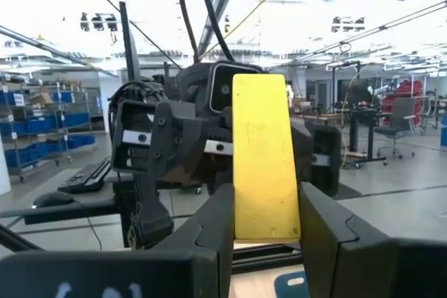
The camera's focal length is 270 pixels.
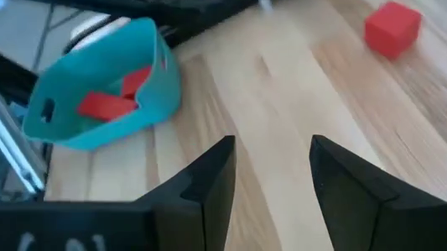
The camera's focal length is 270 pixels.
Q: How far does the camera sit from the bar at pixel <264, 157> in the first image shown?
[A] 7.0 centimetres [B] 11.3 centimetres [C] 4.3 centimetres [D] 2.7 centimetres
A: [B] 11.3 centimetres
